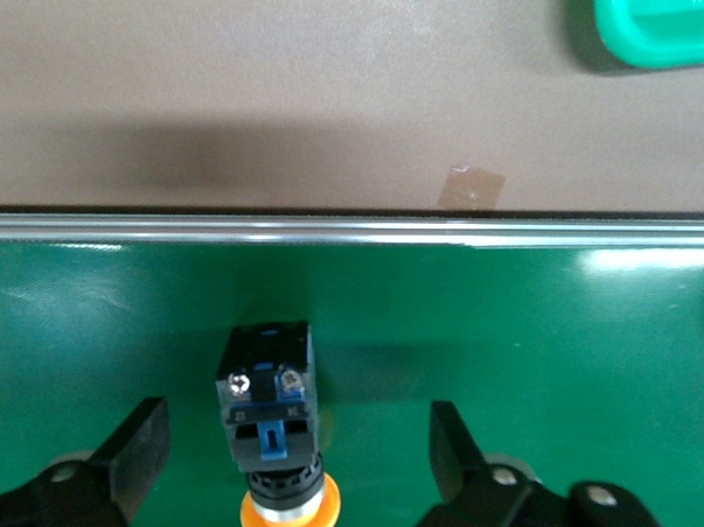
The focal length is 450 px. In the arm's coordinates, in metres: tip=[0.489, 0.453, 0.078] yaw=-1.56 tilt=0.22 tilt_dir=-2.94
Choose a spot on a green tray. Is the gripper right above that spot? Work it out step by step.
Green tray: pixel (648, 7)
Where the gripper would land: (303, 413)
Offset right in the image ≈ 0.157 m
Offset up in the image ≈ 0.145 m
Image right, in the arm's axes = (cos(yaw), sin(yaw)) = (cos(-1.56), sin(-1.56)) = (0.011, -1.000)
Image up, in the arm's axes = (-sin(yaw), cos(yaw)) = (1.000, 0.011)
Move = offset right × image right + offset up × image up = 0.157 × (0.011, -1.000) + 0.145 × (1.000, 0.011) = (0.147, -0.155) m
Goal = tip + move = (0.489, 0.453) + (0.147, -0.155) = (0.636, 0.298) m
Distance to move = √(0.147² + (-0.155)²) = 0.214 m
Lined up (within 0.02 m)? 0.214 ≥ 0.02, so no
